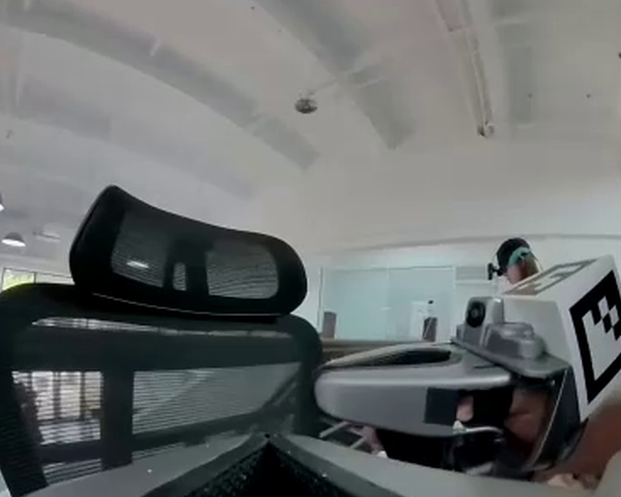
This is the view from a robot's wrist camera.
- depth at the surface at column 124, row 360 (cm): 23
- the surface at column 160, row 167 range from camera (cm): 387
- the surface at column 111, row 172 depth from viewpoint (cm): 366
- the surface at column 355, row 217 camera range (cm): 375
